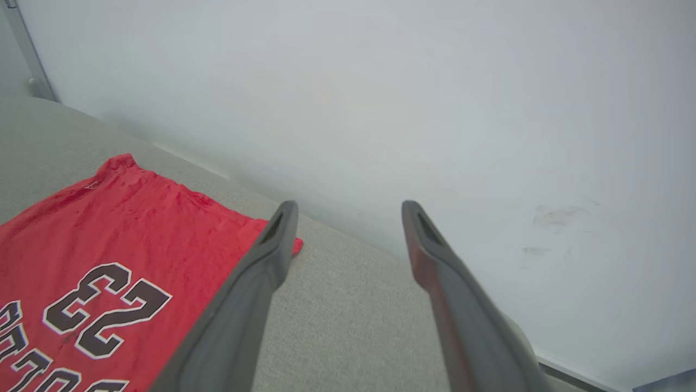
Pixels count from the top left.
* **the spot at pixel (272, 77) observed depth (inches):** 19.9
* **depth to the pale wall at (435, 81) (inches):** 16.5
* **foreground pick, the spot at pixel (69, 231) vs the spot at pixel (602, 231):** spot at pixel (69, 231)
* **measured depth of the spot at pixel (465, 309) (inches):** 2.6
